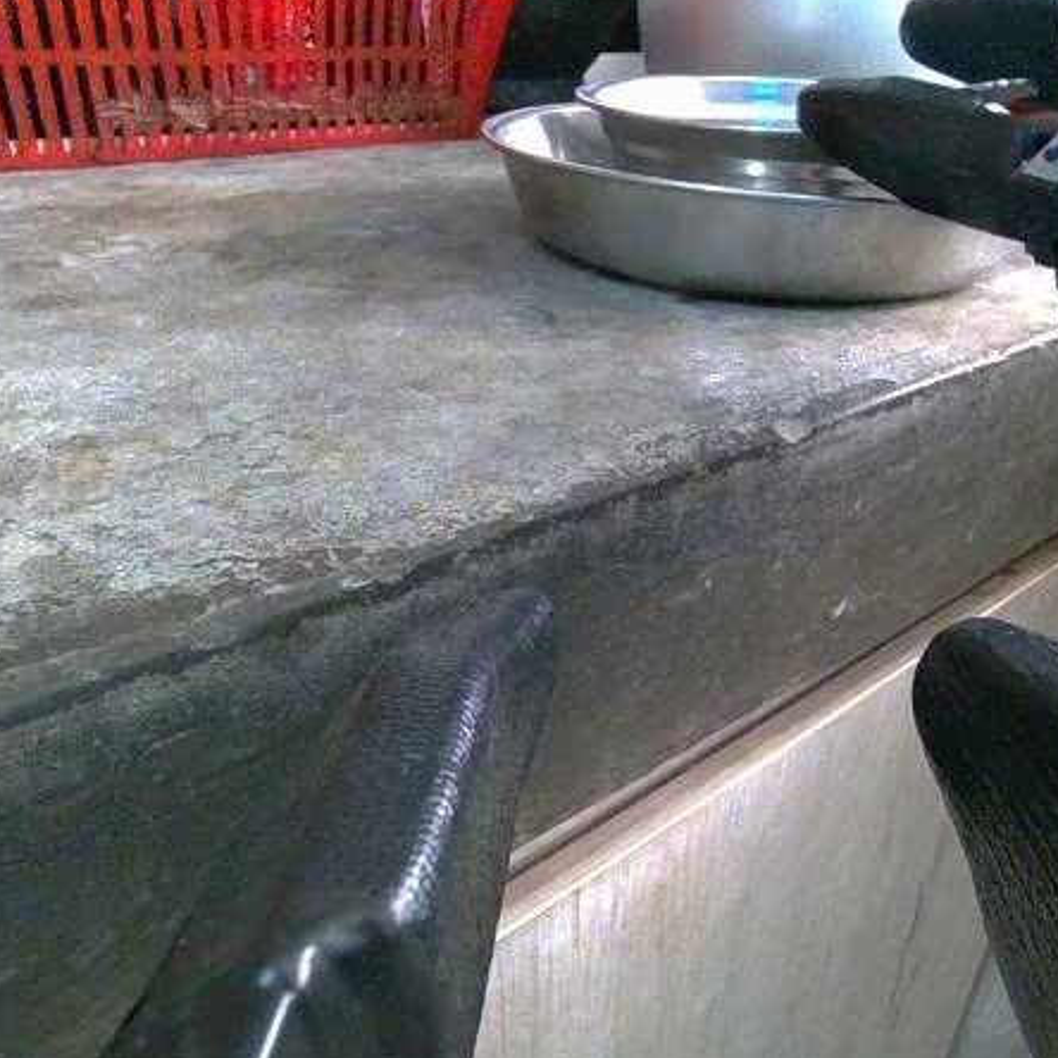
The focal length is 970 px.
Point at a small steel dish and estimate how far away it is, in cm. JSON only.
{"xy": [680, 234], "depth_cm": 26.0}
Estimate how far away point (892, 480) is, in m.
0.238
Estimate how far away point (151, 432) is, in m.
0.181
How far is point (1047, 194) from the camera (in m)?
0.197
